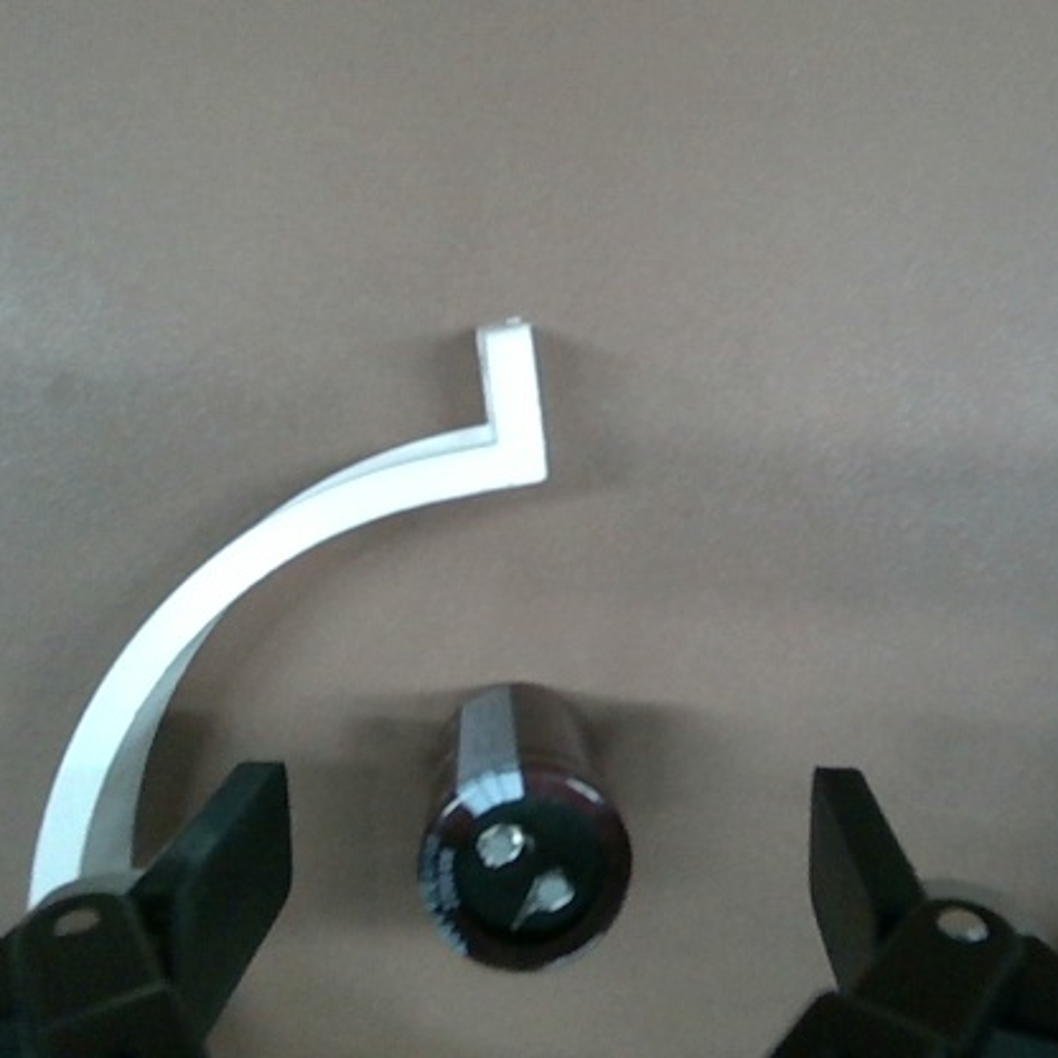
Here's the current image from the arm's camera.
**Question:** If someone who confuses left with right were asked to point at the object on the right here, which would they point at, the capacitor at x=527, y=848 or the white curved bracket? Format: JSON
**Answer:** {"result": "the white curved bracket"}

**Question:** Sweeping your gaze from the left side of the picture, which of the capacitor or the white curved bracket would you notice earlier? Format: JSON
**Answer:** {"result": "the white curved bracket"}

